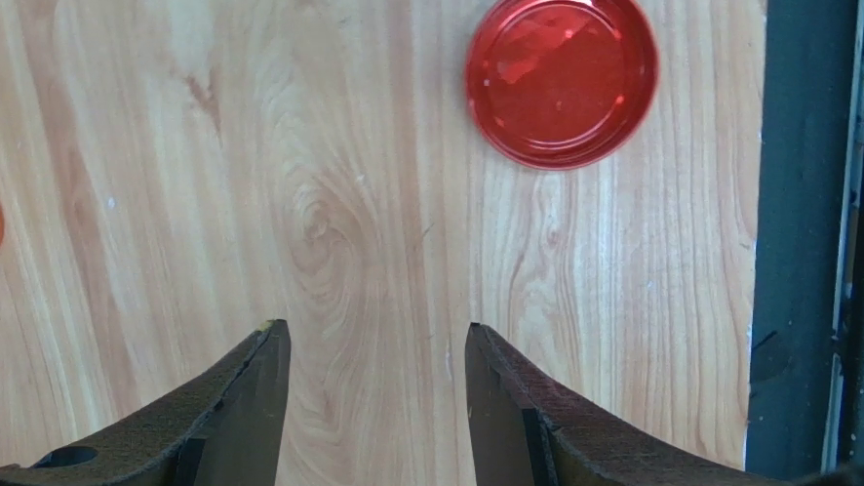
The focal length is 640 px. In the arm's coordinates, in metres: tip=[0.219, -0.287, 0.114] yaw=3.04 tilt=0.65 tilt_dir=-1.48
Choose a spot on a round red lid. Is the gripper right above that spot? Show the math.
Round red lid: pixel (562, 50)
Where the gripper would land: (418, 248)
Offset right in the picture ≈ 0.049 m
Offset up in the picture ≈ 0.073 m
Picture right, in the arm's axes = (cos(yaw), sin(yaw)) = (cos(3.04), sin(3.04)) = (-0.995, 0.101)
Picture up, in the arm's axes = (-sin(yaw), cos(yaw)) = (-0.101, -0.995)
Move = offset right * picture right + offset up * picture up = 0.049 * (-0.995, 0.101) + 0.073 * (-0.101, -0.995) = (-0.056, -0.068) m
New position = tip + move = (0.219, -0.287) + (-0.056, -0.068) = (0.163, -0.355) m
Distance to move = sqrt((-0.056)^2 + (-0.068)^2) = 0.088 m
Lined up (within 0.02 m)? 0.088 >= 0.02, so no
